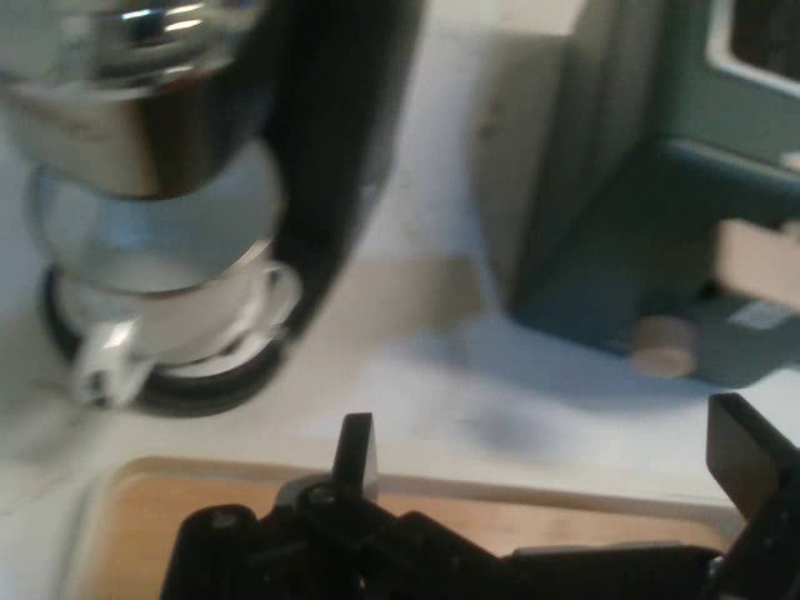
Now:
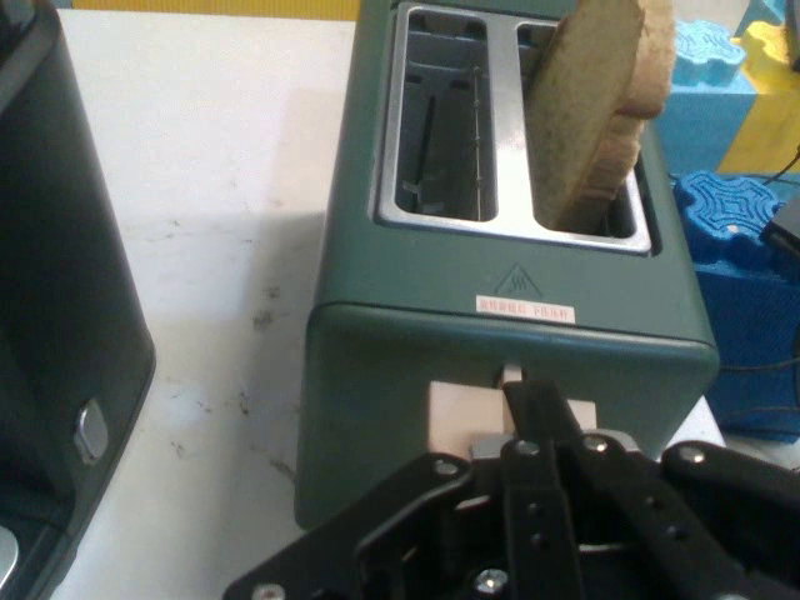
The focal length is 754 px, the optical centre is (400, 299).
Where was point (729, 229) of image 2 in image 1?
out of view
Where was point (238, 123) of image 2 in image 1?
out of view
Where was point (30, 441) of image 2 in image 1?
[337, 203]
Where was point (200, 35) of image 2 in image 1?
out of view
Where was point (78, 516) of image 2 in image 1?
[340, 272]
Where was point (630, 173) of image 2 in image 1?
out of view
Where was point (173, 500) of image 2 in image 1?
[408, 276]
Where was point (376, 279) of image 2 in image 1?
[705, 120]
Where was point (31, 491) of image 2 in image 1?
[313, 244]
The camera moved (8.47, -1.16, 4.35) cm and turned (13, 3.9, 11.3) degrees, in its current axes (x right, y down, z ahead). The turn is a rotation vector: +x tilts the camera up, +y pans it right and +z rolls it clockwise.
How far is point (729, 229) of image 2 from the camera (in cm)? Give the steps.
In image 1: out of view, so can't triangulate
Depth by eye ≈ 88.0 cm
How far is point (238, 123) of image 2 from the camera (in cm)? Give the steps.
In image 1: out of view, so can't triangulate
Depth by eye ≈ 52.9 cm
